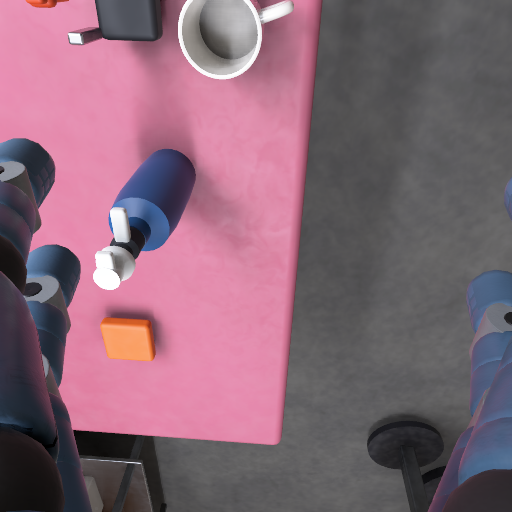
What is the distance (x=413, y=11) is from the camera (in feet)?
3.738

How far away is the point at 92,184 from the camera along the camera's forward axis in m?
0.643

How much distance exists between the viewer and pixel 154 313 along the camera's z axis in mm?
779

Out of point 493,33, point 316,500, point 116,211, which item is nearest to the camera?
point 116,211

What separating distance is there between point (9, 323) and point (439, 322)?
185.6 centimetres

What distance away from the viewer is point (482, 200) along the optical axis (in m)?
1.423

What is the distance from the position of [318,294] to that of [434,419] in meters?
0.965

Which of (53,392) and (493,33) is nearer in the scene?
(53,392)

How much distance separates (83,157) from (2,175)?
564 millimetres

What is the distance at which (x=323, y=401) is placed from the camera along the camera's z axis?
80.48 inches

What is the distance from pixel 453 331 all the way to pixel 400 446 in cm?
69.2

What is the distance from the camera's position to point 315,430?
217.3 cm

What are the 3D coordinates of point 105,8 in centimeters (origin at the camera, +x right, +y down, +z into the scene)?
(-16.5, -27.2, 46.6)

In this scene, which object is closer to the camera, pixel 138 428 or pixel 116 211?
pixel 116 211

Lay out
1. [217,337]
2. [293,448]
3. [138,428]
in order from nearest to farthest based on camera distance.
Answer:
[217,337] → [138,428] → [293,448]

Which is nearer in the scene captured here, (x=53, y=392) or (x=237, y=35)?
(x=53, y=392)

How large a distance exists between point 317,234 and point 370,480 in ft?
5.397

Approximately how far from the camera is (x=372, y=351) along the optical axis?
6.037 feet

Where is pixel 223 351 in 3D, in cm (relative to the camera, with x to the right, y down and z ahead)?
(-6.3, 18.5, 82.1)

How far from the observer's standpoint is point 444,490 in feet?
0.271

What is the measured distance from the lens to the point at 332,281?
1649mm

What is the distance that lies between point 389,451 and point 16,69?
2185 millimetres

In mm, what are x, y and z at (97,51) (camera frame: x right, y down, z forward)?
(-201, -259, 539)
